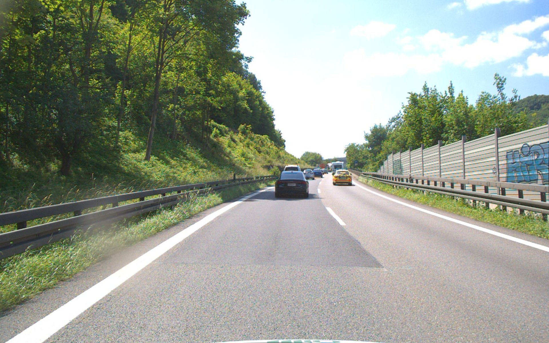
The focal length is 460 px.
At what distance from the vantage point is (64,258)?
6.73 meters

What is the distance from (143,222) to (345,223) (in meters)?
5.78

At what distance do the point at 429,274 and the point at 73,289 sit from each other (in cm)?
503

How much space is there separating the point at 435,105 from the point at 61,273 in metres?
32.7

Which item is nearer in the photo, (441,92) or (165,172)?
(165,172)

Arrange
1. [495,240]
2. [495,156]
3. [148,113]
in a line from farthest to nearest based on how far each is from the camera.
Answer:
1. [148,113]
2. [495,156]
3. [495,240]

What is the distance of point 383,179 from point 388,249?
30.1 meters

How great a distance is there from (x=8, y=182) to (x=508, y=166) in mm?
20371

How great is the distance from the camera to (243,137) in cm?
6774

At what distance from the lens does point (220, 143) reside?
173 feet

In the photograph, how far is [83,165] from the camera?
27468 millimetres

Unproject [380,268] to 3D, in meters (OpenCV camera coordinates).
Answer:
(1.63, 1.53, 7.41)

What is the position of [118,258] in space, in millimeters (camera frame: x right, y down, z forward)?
(-2694, 1433, 7753)

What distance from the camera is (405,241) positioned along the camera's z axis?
10.3 m

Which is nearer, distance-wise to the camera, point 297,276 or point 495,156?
point 297,276

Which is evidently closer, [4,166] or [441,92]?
[4,166]

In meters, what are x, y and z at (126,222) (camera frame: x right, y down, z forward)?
(-3.53, 1.19, 10.65)

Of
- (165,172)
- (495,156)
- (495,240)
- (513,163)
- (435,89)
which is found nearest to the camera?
(495,240)

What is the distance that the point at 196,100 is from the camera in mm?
42823

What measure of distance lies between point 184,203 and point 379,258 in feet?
26.7

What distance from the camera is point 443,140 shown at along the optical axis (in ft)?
102

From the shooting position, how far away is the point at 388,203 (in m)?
22.8

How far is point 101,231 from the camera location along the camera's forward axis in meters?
9.41
